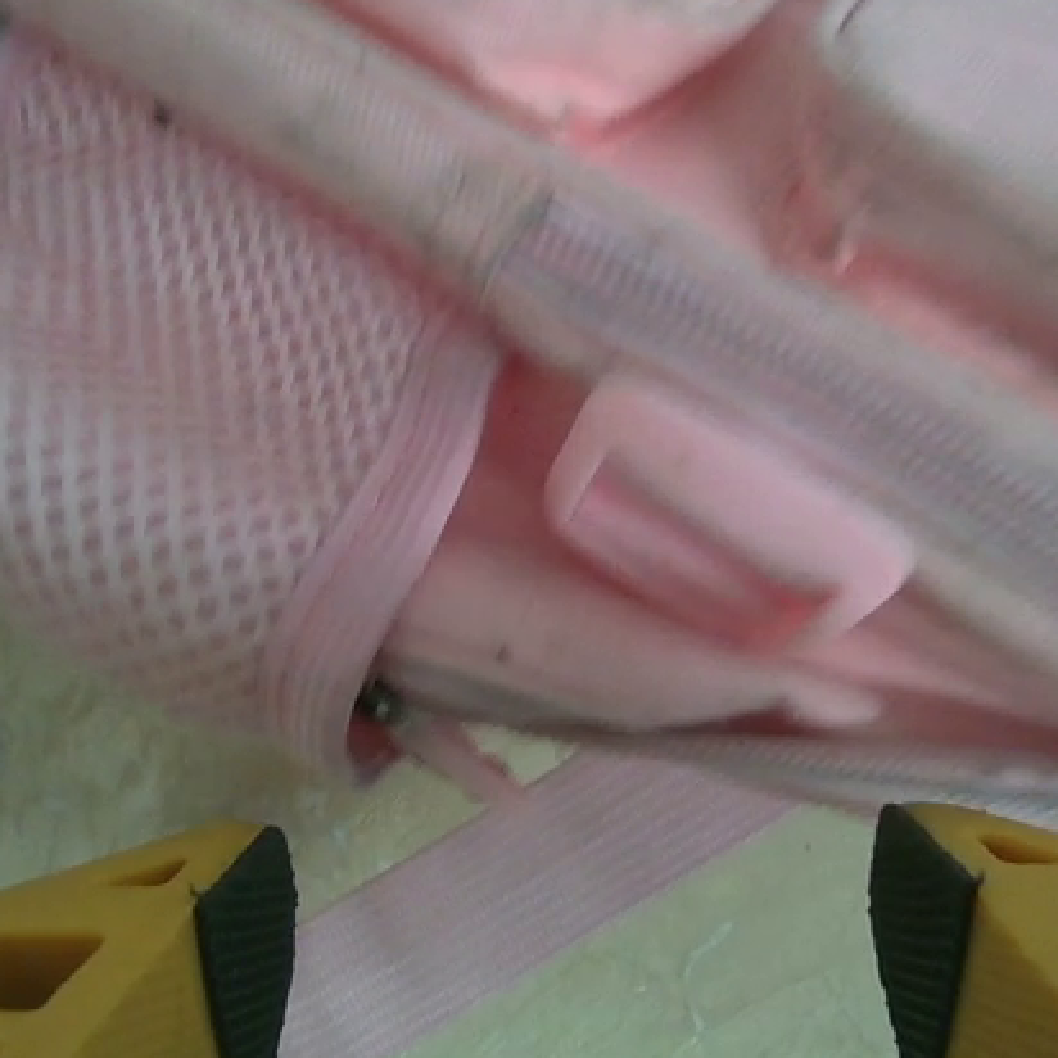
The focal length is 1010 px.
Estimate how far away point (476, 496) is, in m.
0.11
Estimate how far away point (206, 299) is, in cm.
10.7
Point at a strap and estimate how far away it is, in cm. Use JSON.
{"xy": [350, 1010], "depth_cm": 18.3}
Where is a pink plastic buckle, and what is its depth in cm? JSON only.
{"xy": [697, 514], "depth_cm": 9.7}
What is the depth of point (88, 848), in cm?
17.5
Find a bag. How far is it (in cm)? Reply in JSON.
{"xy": [417, 417], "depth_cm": 10.5}
